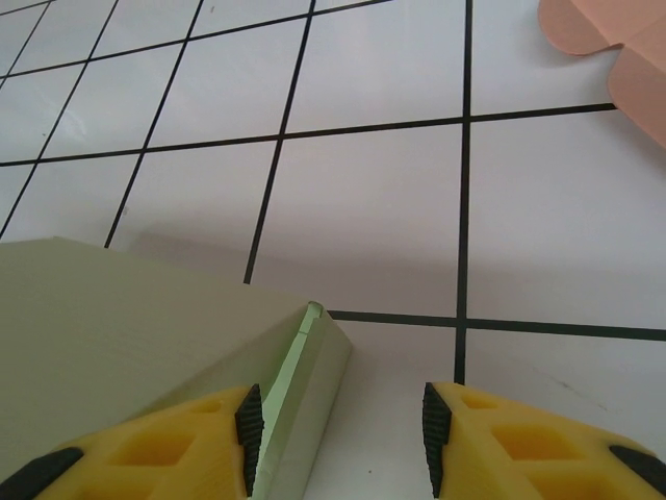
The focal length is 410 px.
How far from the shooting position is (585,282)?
5.99 inches

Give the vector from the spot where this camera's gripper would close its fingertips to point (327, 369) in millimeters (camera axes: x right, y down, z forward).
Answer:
(-4, 8, 59)

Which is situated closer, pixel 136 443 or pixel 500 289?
pixel 136 443

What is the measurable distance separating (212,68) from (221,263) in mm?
150

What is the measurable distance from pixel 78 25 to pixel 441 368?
425mm

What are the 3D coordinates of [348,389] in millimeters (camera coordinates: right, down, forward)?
(6, 54, 164)

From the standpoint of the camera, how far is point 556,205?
0.549 feet

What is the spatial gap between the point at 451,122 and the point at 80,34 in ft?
1.14

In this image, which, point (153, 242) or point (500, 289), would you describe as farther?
point (153, 242)

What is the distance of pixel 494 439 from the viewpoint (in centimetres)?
6.5

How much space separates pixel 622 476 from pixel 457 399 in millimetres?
28

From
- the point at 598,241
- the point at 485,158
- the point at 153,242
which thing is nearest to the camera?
the point at 598,241

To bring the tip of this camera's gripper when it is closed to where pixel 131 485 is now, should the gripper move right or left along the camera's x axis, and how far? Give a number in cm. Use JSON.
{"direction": "left", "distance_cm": 3.0}

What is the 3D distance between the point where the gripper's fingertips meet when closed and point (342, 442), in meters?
0.07

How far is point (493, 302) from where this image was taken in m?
0.16

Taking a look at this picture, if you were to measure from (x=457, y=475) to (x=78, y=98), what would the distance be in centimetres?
36.6

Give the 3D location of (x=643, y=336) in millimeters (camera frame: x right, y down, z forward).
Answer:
(107, 28, 140)

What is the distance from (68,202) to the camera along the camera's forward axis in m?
0.27

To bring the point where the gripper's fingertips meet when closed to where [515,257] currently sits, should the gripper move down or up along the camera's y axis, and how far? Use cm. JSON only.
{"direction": "up", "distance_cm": 3.3}

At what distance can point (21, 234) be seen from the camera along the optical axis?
0.27 m

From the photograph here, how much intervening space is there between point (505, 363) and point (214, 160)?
0.19 m

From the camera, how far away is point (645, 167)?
162 mm

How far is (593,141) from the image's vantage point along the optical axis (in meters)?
0.17

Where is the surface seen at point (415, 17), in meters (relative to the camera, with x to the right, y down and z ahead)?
(0.048, -0.138, 0.237)

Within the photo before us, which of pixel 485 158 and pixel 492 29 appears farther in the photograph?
pixel 492 29

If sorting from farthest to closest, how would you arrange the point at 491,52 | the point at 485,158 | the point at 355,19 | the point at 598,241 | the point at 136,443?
the point at 355,19 → the point at 491,52 → the point at 485,158 → the point at 598,241 → the point at 136,443

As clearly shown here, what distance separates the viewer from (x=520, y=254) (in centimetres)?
16.4
